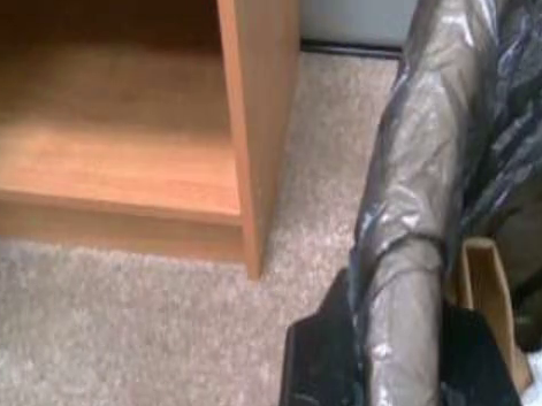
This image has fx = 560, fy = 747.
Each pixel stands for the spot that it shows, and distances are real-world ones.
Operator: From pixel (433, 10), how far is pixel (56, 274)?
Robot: 59.4 centimetres
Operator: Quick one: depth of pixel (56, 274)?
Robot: 65.0 centimetres
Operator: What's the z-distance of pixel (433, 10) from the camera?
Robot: 12.9 centimetres
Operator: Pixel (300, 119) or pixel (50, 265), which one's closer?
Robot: pixel (50, 265)
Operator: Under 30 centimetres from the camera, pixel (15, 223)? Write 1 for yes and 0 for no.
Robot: 0
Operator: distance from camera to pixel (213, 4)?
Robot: 79.4 centimetres
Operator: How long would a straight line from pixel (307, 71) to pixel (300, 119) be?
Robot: 6.9 centimetres
